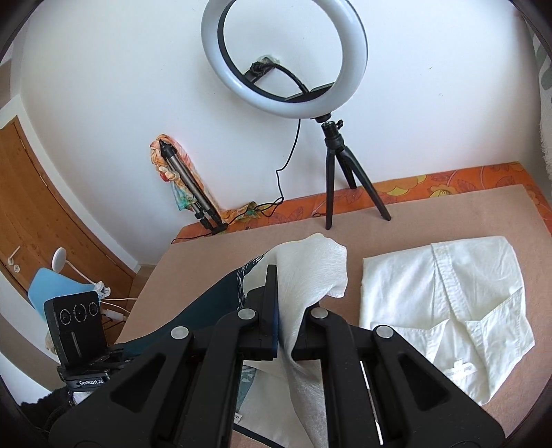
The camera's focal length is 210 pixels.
shallower of the folded white shirt @ column 449, row 310 and the surface at column 266, row 332 - The surface at column 266, row 332
farther item, the surface at column 124, row 81 vs the surface at column 360, row 72 - The surface at column 124, row 81
farthest of the surface at column 355, row 256 and the surface at column 328, row 282 - The surface at column 355, row 256
d(the folded white shirt @ column 449, row 310, the surface at column 266, row 332) - 24 cm
the surface at column 236, row 211 vs the surface at column 283, row 256 depth delta - 50 cm
d(the surface at column 355, row 256, the surface at column 236, row 211) - 39 cm
